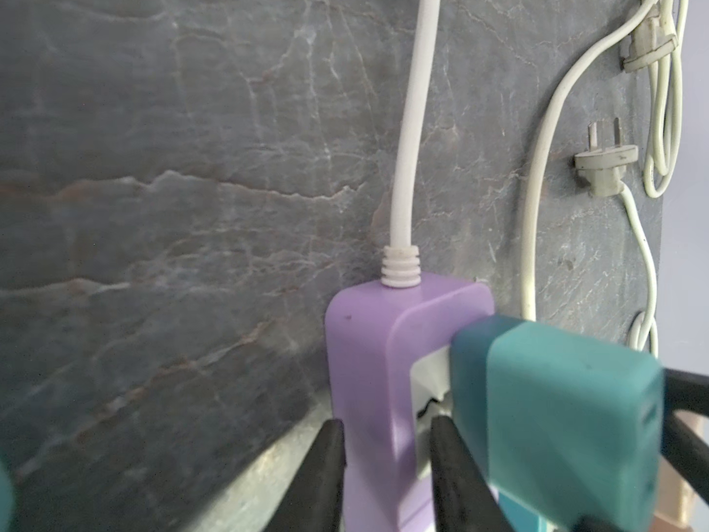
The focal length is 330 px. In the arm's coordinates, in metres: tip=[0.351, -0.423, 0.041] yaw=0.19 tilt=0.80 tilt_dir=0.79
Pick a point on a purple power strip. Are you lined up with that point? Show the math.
Purple power strip: pixel (386, 325)
Spot straight below the gripper: (378, 441)
Error right in the picture ≈ -0.002 m
Error up in the picture ≈ 0.032 m
Picture right, in the arm's axes = (cos(yaw), sin(yaw)) = (cos(0.19), sin(0.19)) = (0.982, 0.189)
Picture up, in the arm's axes = (-sin(yaw), cos(yaw)) = (-0.189, 0.982)
Move = error right · picture right + error up · picture up = -0.002 · (0.982, 0.189) + 0.032 · (-0.189, 0.982) = (-0.008, 0.031) m
Goal = tip + move = (0.351, -0.423) + (-0.008, 0.031) = (0.343, -0.392) m
Distance to move = √((-0.008)² + 0.031²) = 0.032 m
Lined up (within 0.02 m)? 0.032 ≥ 0.02, so no
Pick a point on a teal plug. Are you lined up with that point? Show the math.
Teal plug: pixel (562, 392)
Spot straight below the gripper: (378, 441)
Error right in the picture ≈ 0.018 m
Error up in the picture ≈ 0.022 m
Picture right, in the arm's axes = (cos(yaw), sin(yaw)) = (cos(0.19), sin(0.19)) = (0.982, 0.189)
Picture up, in the arm's axes = (-sin(yaw), cos(yaw)) = (-0.189, 0.982)
Move = error right · picture right + error up · picture up = 0.018 · (0.982, 0.189) + 0.022 · (-0.189, 0.982) = (0.014, 0.025) m
Goal = tip + move = (0.351, -0.423) + (0.014, 0.025) = (0.365, -0.398) m
Distance to move = √(0.014² + 0.025²) = 0.029 m
Lined up (within 0.02 m)? 0.029 ≥ 0.02, so no
